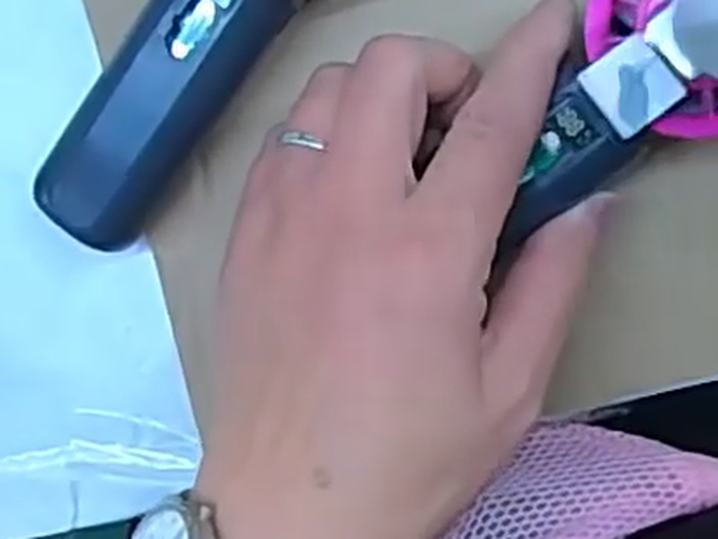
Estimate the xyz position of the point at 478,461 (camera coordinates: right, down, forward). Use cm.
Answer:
(2.9, 4.7, 26.9)

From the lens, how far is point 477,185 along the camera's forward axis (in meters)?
0.27

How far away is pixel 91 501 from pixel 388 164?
17.2cm

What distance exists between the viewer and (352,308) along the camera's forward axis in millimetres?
261

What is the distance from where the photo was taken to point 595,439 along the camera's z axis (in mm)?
392

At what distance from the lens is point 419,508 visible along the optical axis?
263 millimetres

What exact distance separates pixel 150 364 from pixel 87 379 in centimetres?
2.4

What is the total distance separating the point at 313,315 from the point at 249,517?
0.05 m

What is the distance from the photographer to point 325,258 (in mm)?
268

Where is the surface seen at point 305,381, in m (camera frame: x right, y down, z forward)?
(-0.014, 0.027, 0.268)

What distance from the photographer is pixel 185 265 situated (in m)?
0.35

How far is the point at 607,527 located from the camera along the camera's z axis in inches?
14.66

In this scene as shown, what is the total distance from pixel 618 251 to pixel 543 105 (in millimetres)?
69

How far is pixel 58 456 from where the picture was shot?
0.37 metres

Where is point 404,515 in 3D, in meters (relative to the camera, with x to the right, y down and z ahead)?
(0.011, 0.058, 0.262)

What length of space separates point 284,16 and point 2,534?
0.668 feet

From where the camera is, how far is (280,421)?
27.0cm

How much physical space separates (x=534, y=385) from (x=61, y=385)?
0.17 metres
